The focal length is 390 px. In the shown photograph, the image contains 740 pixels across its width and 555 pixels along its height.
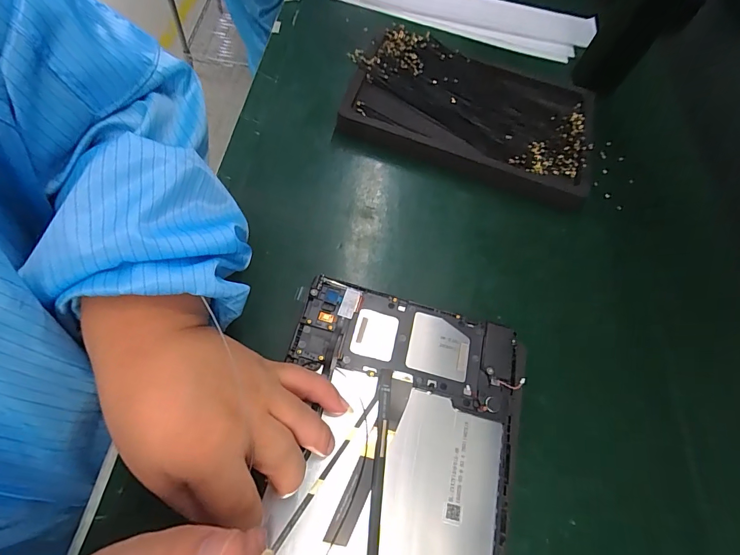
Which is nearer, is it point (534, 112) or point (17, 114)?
point (17, 114)

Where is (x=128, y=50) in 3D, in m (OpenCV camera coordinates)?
(-0.126, -0.118, 0.205)

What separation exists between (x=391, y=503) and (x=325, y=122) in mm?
326

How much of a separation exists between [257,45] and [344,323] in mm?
801

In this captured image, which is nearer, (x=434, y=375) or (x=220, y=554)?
(x=220, y=554)

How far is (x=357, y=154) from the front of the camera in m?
0.379

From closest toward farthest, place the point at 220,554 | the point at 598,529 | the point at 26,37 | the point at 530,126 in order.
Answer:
the point at 220,554, the point at 26,37, the point at 598,529, the point at 530,126

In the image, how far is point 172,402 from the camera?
180 millimetres

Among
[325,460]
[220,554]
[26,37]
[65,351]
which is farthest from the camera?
[325,460]

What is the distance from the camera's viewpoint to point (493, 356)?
0.884 feet

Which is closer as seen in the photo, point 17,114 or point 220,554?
point 220,554

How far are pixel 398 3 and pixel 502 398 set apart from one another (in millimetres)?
475

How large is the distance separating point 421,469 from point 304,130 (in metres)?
0.309

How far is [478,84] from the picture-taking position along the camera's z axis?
1.329 feet

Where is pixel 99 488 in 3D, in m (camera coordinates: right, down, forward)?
(-0.158, 0.123, 0.230)

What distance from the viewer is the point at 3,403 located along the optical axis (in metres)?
0.181

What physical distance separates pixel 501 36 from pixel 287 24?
0.820 ft

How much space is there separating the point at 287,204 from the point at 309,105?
0.390 feet

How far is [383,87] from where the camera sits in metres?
0.394

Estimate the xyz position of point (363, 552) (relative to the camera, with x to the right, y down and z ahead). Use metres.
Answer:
(-0.003, 0.149, 0.214)

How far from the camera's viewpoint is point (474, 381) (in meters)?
0.261

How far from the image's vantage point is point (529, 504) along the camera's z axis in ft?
0.841

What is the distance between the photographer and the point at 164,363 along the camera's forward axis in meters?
0.188
